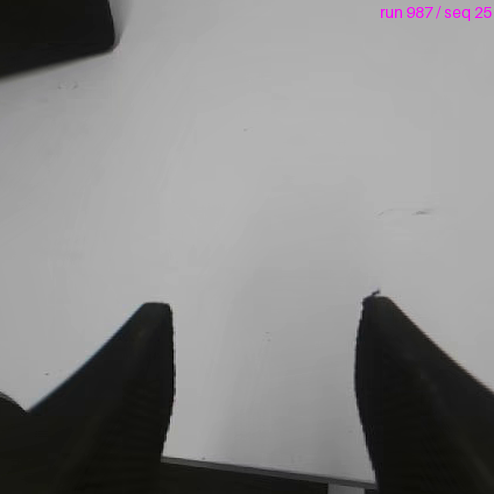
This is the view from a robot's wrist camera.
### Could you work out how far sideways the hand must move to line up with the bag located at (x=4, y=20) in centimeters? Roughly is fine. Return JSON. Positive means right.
{"right_cm": -18}

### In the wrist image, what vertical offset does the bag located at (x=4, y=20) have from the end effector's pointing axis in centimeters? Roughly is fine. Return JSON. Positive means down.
{"down_cm": -4}

